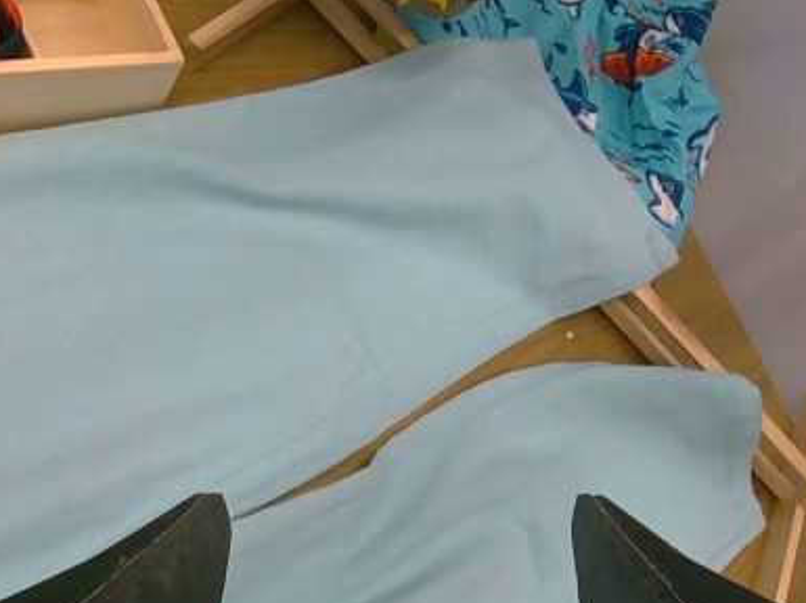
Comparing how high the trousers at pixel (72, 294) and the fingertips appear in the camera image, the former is higher.
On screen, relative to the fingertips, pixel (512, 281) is higher.
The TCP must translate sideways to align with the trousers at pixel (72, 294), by 18.4 cm left.
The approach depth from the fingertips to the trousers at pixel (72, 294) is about 24.1 cm.
